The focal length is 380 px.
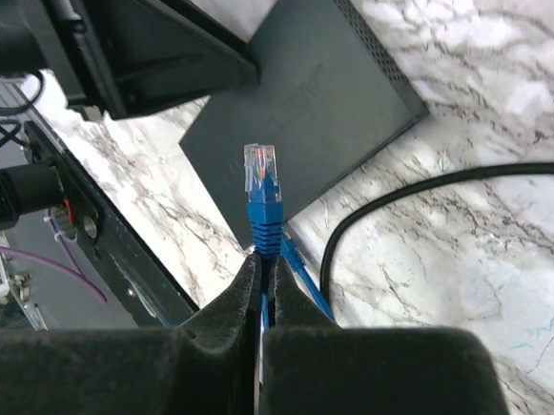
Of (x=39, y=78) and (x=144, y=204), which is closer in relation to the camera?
(x=144, y=204)

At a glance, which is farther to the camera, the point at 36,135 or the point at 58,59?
the point at 36,135

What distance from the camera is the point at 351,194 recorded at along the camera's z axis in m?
0.238

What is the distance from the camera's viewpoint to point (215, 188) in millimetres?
281

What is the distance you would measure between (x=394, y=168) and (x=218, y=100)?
123mm

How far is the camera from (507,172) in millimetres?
177

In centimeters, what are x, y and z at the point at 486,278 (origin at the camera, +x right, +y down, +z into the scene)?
(11.4, 3.8, 19.8)

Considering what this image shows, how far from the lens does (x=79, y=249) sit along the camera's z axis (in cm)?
55.0

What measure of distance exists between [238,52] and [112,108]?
0.083 m

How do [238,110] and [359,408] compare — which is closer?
[359,408]

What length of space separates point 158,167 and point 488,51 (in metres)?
0.292

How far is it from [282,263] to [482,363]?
0.329ft

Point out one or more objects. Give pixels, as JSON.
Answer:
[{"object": "blue cable", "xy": [301, 274]}]

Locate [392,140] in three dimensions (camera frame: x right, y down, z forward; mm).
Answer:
(60, -35, 193)

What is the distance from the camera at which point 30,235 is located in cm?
68.1

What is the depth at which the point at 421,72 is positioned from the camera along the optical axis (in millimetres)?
192

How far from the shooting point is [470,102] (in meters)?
0.181

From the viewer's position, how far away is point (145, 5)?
0.591 feet
